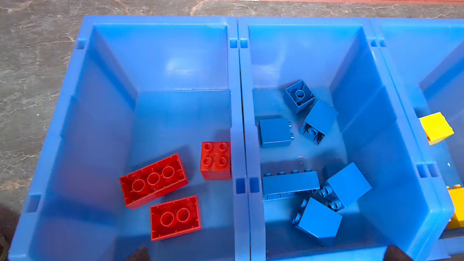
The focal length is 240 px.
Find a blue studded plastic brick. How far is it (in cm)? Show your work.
Location: (276, 136)
Edge pixels: (274, 117), (278, 146)
Size in pixels = sqrt((278 - 274)**2 + (146 - 117)**2) = 29 px
Actual size ~ 3.7 cm
Distance from the camera = focal length * actual size / size in pixels = 240 * 3.7 / 29 = 30.6 cm
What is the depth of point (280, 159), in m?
0.305
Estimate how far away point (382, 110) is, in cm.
23.5
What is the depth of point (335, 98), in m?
0.335
